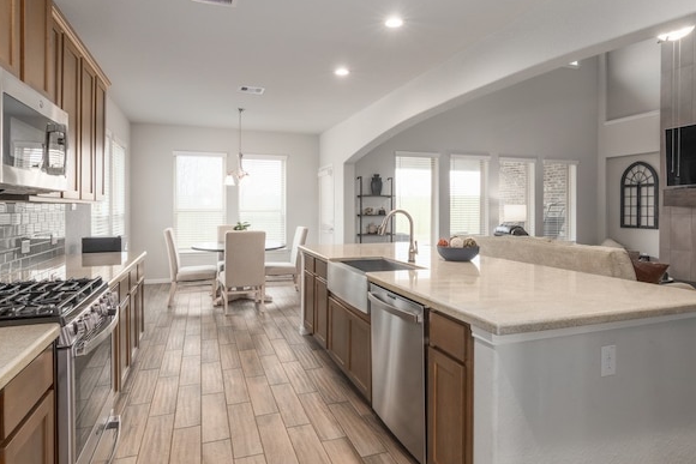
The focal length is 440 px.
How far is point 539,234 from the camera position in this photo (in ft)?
27.5

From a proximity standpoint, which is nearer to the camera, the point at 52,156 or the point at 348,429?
the point at 52,156

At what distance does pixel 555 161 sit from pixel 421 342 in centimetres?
762

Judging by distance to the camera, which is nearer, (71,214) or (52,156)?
(52,156)

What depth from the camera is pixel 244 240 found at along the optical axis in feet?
16.5

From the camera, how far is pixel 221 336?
4.33m

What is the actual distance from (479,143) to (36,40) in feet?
23.0

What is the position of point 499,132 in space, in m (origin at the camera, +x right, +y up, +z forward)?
(2.77, 1.82, 8.02)

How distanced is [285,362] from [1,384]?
2.64 meters

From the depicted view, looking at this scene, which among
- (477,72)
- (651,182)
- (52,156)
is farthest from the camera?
(651,182)

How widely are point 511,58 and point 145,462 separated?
355 centimetres

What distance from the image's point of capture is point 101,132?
142 inches

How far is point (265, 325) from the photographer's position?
472 cm

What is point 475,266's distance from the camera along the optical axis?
2896mm

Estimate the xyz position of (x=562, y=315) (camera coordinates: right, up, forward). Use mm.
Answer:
(771, -302, 1578)

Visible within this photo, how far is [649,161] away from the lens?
7.82m

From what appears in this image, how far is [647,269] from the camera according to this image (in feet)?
11.7

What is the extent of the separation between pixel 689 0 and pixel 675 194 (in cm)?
480

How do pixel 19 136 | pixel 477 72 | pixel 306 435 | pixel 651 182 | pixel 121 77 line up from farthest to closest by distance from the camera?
pixel 651 182 > pixel 121 77 > pixel 477 72 > pixel 306 435 > pixel 19 136

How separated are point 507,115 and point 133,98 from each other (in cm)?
617

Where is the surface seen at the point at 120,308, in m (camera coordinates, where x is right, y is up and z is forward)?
(-1.43, -0.48, 2.79)

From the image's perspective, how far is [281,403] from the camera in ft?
9.38

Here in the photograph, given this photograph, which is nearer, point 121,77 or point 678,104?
point 121,77
